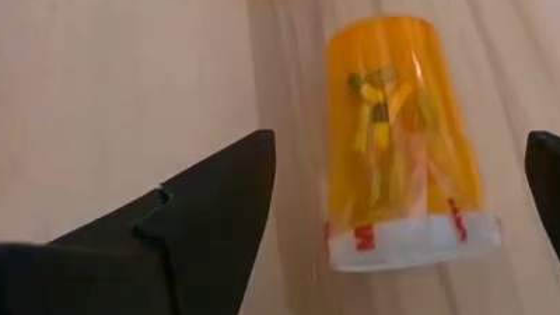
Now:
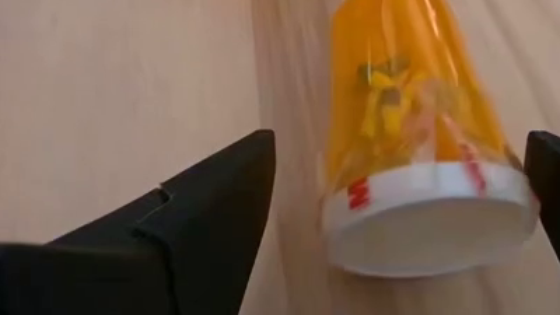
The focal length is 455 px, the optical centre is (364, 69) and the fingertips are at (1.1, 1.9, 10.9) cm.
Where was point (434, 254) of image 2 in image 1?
[421, 259]
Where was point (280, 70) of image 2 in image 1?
[277, 68]
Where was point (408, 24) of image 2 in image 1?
[402, 53]
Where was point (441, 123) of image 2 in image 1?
[432, 177]
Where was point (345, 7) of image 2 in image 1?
[342, 32]
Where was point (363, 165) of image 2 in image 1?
[366, 208]
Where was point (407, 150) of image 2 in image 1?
[405, 202]
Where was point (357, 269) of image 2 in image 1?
[355, 268]
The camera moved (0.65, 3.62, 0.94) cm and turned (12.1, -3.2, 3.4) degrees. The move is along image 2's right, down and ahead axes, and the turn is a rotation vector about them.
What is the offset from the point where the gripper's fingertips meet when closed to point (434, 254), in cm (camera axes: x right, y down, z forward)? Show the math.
Same point in image 1: (421, 259)
Lens distortion: small
Without the rotation = (421, 259) rotated by (-12.1, 3.2, -3.4) degrees = (472, 382)
Disparity in y = 382 − 254 = 128 px
Pixels from centre = 382 − 69 = 313 px
Depth = (focal length × move down − pixels from centre × move ahead) ÷ disparity = (455 × 3.62 − 313 × 0.94) ÷ 128 = (1647.1 − 294.22) ÷ 128 = 1352.88 ÷ 128 = 10.6 cm
Right of the camera = (x − centre x) × depth ÷ focal length = (434 − 364) × 10.6 ÷ 455 = 1.6 cm
Down from the camera = (y − centre y) × depth ÷ focal length = (254 − 69) × 10.6 ÷ 455 = 4.3 cm
From the fingertips = (right, down, depth) − fingertips = (1.6, 4.3, 10.6) − (1.1, 1.9, 10.9) = (0.5, 2.4, -0.3) cm
Between the fingers? no
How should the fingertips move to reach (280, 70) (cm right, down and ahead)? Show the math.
Same point in image 1: (277, 68)
Lens distortion: small
Without the rotation = (277, 68) rotated by (-12.1, 3.2, -3.4) degrees = (304, 170)
Disparity in y = 170 − 70 = 100 px
Pixels from centre = 170 − 69 = 101 px
Depth = (focal length × move down − pixels from centre × move ahead) ÷ disparity = (455 × 3.62 − 101 × 0.94) ÷ 100 = (1647.1 − 94.94) ÷ 100 = 1552.16 ÷ 100 = 15.5 cm
Right of the camera = (x − centre x) × depth ÷ focal length = (280 − 364) × 15.5 ÷ 455 = -2.9 cm
Down from the camera = (y − centre y) × depth ÷ focal length = (70 − 69) × 15.5 ÷ 455 = 0.0 cm
From the fingertips = (right, down, depth) − fingertips = (-2.9, 0.0, 15.5) − (1.1, 1.9, 10.9) = (-4.0, -1.9, 4.6) cm
Between the fingers? no
